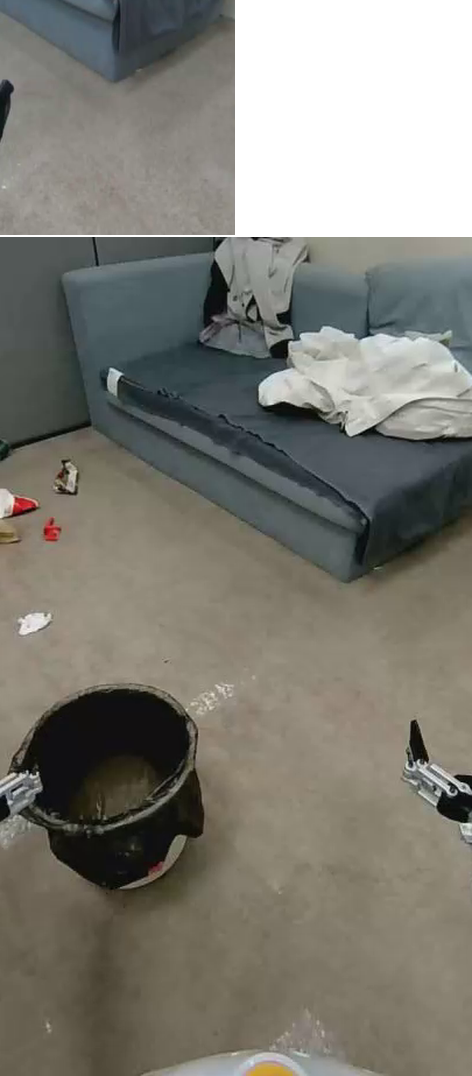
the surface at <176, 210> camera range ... 0.624m.
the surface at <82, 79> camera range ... 0.990m.
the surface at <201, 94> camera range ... 0.935m.
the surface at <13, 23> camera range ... 1.330m.
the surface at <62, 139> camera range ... 0.780m.
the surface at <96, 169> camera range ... 0.703m.
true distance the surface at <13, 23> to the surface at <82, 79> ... 0.555m.
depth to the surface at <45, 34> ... 1.185m.
